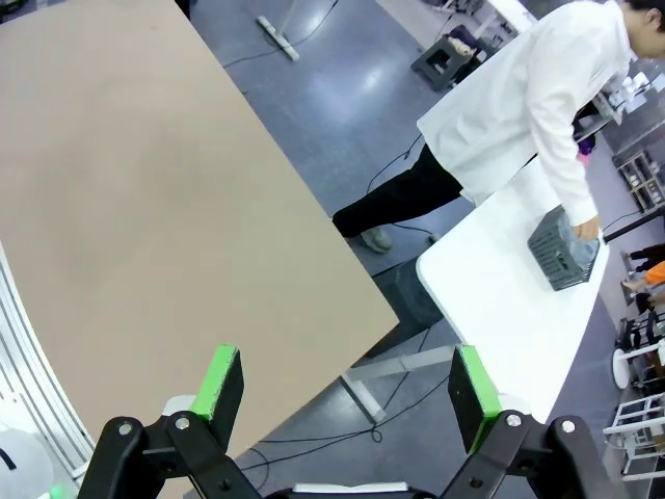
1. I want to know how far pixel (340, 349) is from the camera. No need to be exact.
69 cm or so.
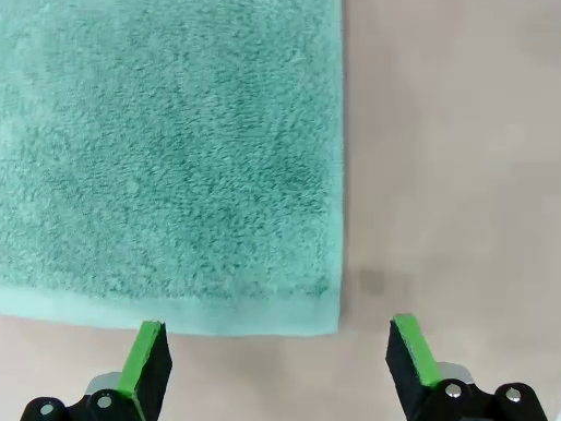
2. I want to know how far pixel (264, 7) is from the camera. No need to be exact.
13 cm or so.
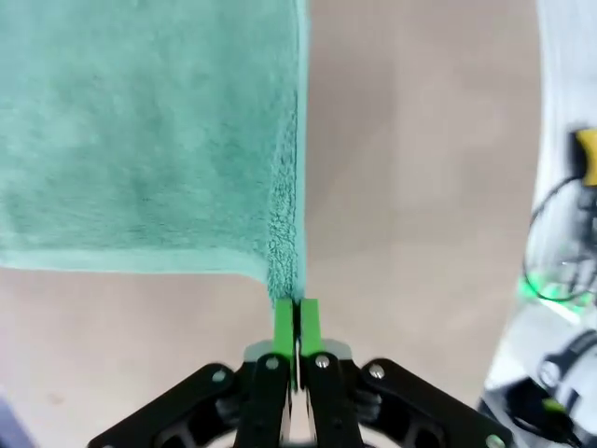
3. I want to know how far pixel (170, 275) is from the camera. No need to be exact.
24 cm or so.
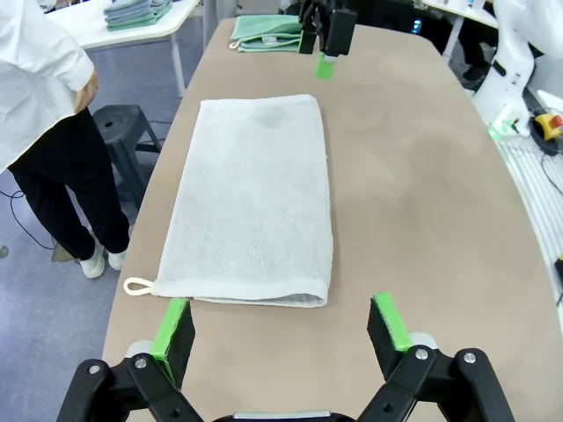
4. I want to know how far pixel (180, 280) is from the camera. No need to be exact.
34 cm or so.
